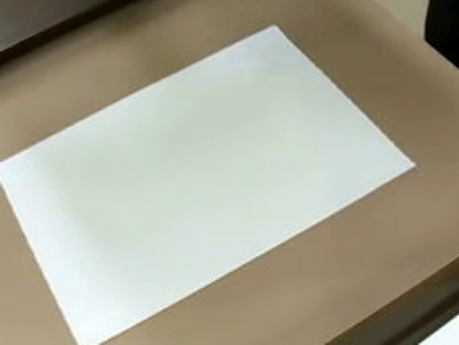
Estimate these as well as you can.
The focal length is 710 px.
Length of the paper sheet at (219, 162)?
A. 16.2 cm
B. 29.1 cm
B. 29.1 cm
